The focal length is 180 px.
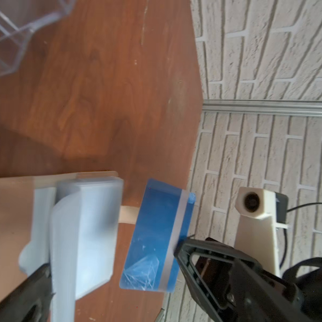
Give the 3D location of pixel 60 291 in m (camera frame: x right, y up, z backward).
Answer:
(-0.073, -0.088, -0.121)

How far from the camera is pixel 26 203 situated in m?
0.11

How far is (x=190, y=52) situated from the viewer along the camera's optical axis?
0.44 metres

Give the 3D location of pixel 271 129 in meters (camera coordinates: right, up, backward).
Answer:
(0.378, 0.100, -0.671)

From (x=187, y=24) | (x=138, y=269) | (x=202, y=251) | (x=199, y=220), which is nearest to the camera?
(x=138, y=269)

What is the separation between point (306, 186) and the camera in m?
0.60

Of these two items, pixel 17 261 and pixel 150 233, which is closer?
pixel 17 261

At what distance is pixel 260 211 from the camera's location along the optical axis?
0.22 m

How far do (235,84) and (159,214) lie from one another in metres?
0.58

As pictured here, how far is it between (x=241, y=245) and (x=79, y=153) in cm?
20.0

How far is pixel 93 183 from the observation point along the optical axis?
0.14 m

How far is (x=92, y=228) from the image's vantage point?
0.15 metres

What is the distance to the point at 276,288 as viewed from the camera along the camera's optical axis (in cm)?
18.1

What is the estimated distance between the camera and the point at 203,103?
73.6 cm

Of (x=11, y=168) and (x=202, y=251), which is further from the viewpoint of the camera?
(x=202, y=251)

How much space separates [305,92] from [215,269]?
0.64 m

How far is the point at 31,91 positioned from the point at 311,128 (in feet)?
2.55

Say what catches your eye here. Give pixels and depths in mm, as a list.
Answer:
- thin blue plastic credit card (156, 234): 167 mm
